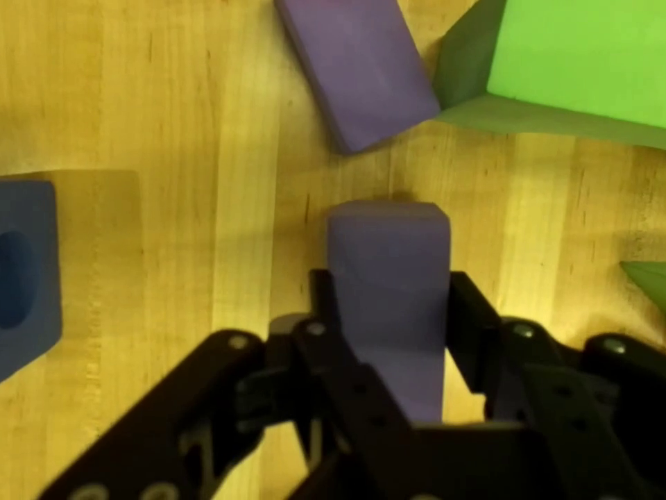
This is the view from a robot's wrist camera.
From where the picture was taken, the green arch block near 617,62 is about 15.8 centimeters away.
From the green arch block near 617,62 to the smaller purple block near 365,70 it is 8.1 centimeters.
When the smaller purple block near 365,70 and point 612,317 are compared by distance to the camera, the closer is the smaller purple block near 365,70.
In this image, point 98,417 is behind point 396,479 by roughly 17.3 centimeters.
By my estimate, point 524,152 is 24.1 centimeters from the camera.
By my estimate, point 468,214 is 24.3 centimeters from the camera.
By my estimate, point 45,193 is 21.7 centimeters from the camera.
Point 572,170 lies at roughly 24.4 centimeters from the camera.
